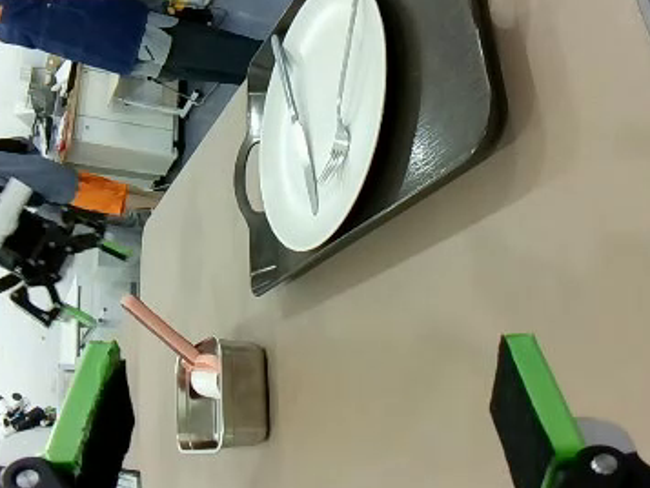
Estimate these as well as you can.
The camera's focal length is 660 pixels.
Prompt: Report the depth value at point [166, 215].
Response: About 1198 millimeters.

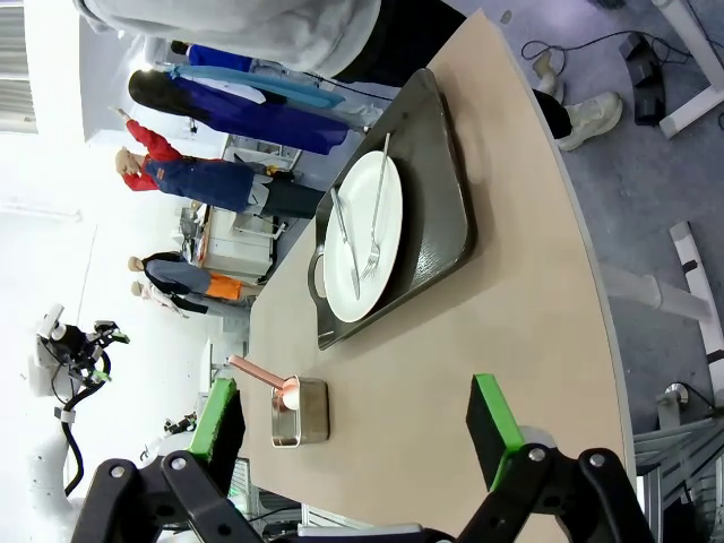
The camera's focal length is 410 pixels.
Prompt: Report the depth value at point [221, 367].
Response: About 4521 millimeters.

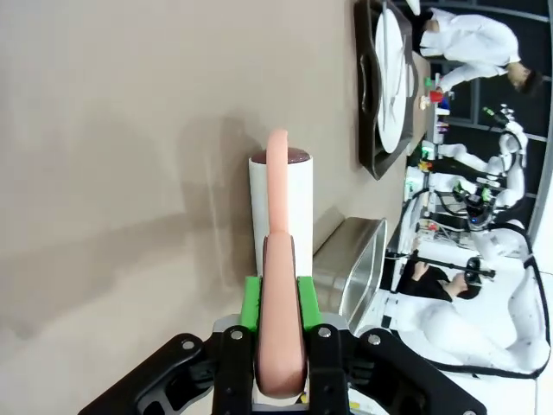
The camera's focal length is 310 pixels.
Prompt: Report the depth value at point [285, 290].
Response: About 128 millimeters.

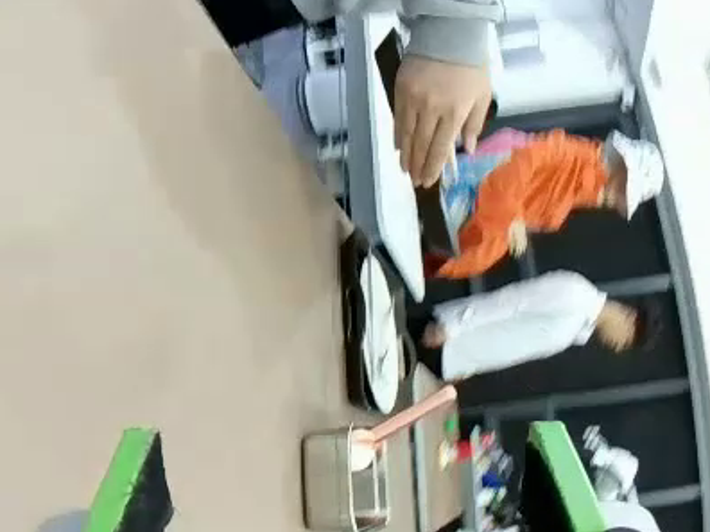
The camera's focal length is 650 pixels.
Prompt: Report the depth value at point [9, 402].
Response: About 286 millimeters.

